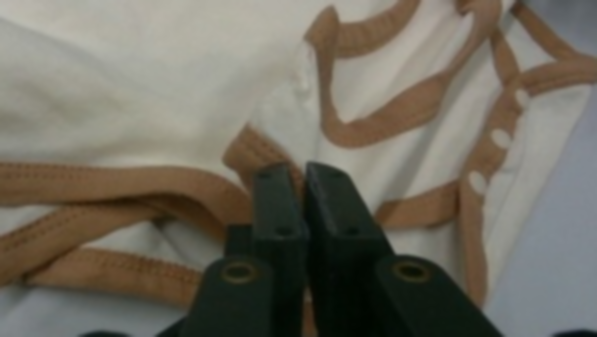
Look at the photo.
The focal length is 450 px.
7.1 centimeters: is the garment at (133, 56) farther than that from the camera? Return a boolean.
true
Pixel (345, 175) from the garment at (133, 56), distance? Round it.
About 10 centimeters.
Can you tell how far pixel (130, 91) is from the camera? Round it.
Roughly 15 centimeters.
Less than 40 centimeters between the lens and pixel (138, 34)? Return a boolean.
true
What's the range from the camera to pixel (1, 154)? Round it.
Close to 12 centimeters.
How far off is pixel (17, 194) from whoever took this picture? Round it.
It's roughly 12 centimeters from the lens.
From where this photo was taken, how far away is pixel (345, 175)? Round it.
It's about 10 centimeters away.
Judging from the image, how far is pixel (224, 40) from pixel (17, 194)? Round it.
~9 centimeters
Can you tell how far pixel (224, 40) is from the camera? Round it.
Its depth is about 17 centimeters.
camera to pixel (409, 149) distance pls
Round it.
17 centimeters, roughly.
